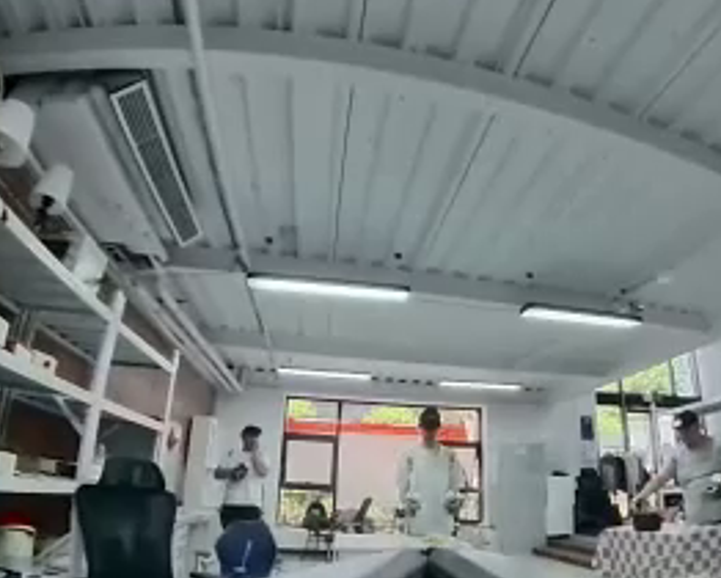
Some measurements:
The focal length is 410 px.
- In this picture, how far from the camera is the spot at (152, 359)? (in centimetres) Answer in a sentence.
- From the lens, the spot at (152, 359) is about 261.3 cm away.
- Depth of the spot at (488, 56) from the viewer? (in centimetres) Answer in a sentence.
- In this image, the depth of the spot at (488, 56) is roughly 176.4 cm.
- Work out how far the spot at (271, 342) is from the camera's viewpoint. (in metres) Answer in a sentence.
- In this image, the depth of the spot at (271, 342) is roughly 5.194 m.
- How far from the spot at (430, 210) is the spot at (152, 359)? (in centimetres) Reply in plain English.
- Straight-line distance, the spot at (152, 359) to the spot at (430, 210): 210.3 cm.
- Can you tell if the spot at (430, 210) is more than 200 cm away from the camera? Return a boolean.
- True
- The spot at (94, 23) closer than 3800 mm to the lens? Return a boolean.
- True
